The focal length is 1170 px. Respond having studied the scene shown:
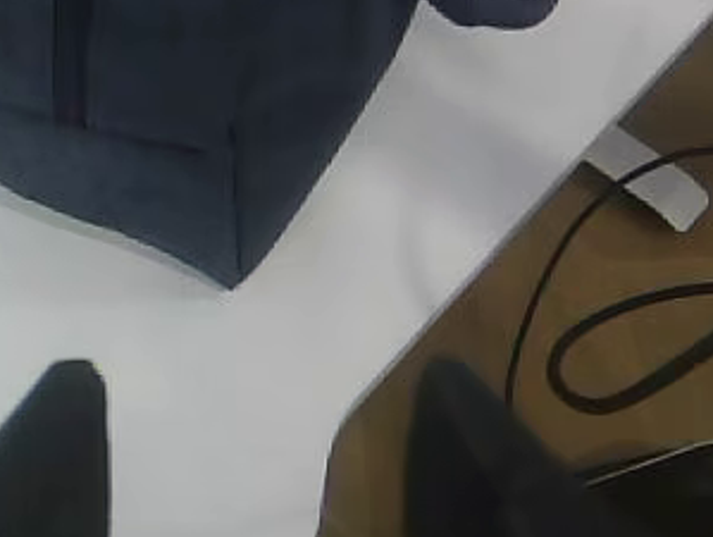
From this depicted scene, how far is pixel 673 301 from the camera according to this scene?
1242mm

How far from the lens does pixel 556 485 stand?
97 millimetres

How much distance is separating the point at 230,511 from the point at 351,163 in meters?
0.149

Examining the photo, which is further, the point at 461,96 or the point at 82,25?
the point at 461,96

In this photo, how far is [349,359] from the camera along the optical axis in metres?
0.448

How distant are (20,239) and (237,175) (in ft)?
0.383

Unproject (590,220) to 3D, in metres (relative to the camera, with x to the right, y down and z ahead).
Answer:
(0.242, -0.052, 1.259)

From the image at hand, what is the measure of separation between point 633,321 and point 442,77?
77.6cm

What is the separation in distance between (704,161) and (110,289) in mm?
968

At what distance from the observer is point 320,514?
0.425m

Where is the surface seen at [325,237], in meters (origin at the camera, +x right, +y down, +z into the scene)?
(-0.012, -0.012, 0.469)

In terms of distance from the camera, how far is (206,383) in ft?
1.439

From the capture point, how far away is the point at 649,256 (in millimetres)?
1250

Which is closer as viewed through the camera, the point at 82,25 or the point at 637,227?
the point at 82,25

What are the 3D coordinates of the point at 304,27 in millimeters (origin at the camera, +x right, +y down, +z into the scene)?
(-15, -72, 346)

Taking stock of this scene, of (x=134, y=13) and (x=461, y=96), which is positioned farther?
(x=461, y=96)

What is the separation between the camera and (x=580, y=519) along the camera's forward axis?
92 millimetres

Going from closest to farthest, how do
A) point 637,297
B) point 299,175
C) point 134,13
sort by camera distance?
1. point 134,13
2. point 299,175
3. point 637,297

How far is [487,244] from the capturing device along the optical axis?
47.5 cm

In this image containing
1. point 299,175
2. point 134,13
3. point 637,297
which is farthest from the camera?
point 637,297

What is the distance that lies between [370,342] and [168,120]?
0.134 meters

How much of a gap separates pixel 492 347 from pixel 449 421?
43.49 inches

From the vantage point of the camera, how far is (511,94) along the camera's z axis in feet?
1.660
